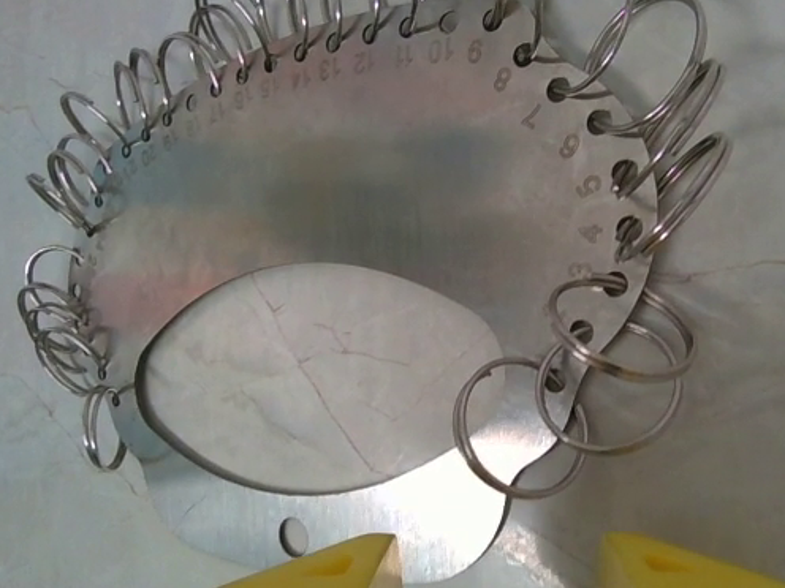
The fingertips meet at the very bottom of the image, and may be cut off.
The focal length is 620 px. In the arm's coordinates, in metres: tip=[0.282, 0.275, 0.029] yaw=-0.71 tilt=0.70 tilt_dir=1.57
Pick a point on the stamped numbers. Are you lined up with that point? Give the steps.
Stamped numbers: pixel (575, 149)
Spot straight below the gripper: (547, 535)
Gap right in the picture: about 0.007 m
Gap up in the picture: about 0.067 m
Picture right, in the arm's axes = (cos(yaw), sin(yaw)) = (cos(-0.71), sin(-0.71)) = (0.758, -0.652)
Picture up, in the arm's axes = (-sin(yaw), cos(yaw)) = (0.652, 0.758)
Move = gap right * picture right + gap up * picture up = 0.007 * (0.758, -0.652) + 0.067 * (0.652, 0.758) = (0.049, 0.046) m
Target = tip + move = (0.282, 0.275) + (0.049, 0.046) = (0.331, 0.321) m
Length of the move = sqrt(0.049^2 + 0.046^2) = 0.067 m
Lined up (within 0.02 m)? 0.067 >= 0.02, so no
